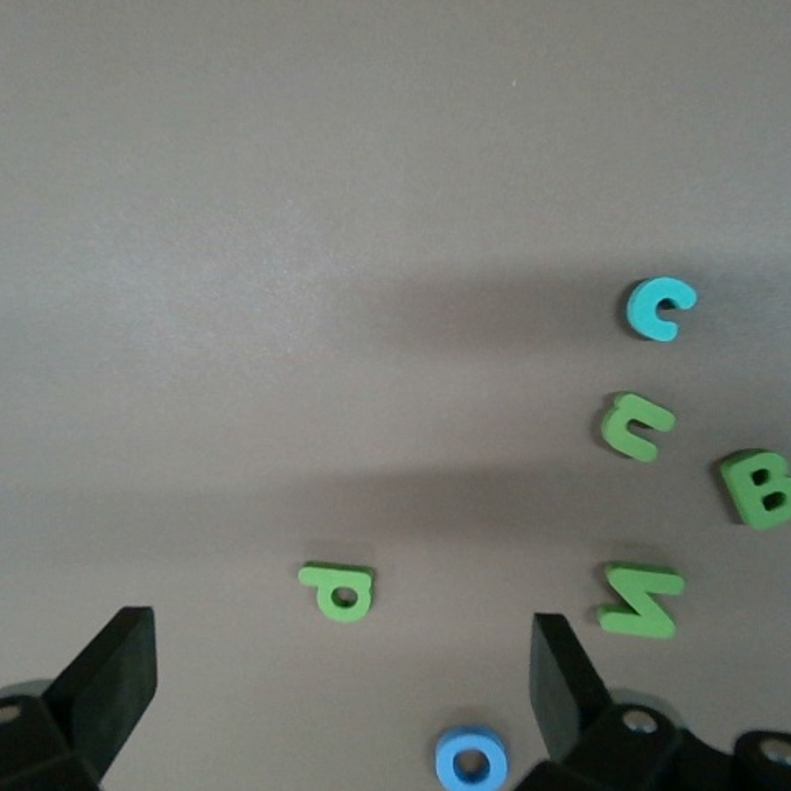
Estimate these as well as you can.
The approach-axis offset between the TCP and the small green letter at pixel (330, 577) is 115 mm.
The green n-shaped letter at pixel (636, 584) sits 160 mm from the gripper's fingertips.
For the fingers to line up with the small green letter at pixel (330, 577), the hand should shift 14 mm left.
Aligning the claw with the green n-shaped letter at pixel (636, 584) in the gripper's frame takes 118 mm right and 25 mm down.
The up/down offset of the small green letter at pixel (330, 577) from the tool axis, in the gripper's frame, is 25 mm down.
